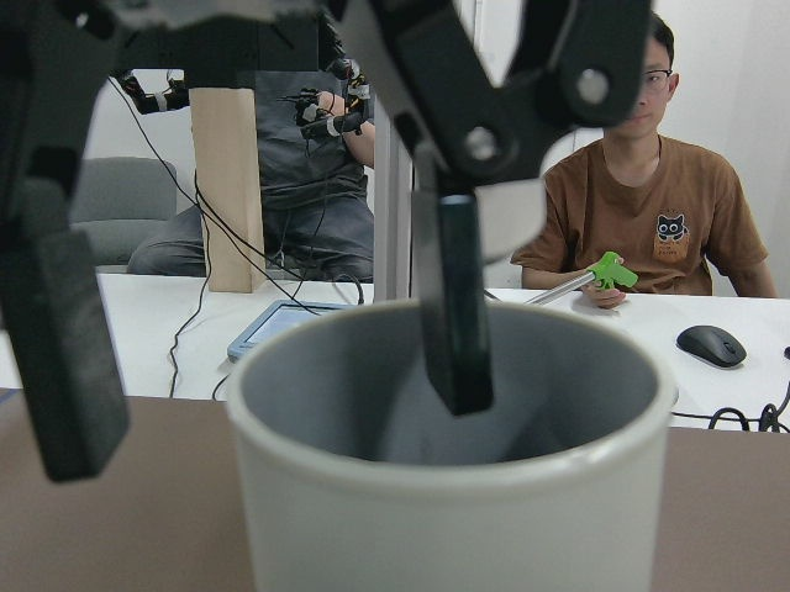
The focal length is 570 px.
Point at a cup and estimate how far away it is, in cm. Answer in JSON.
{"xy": [377, 492], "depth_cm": 8.4}
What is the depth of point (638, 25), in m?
0.101
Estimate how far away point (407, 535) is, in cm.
8.5
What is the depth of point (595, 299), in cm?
109.2
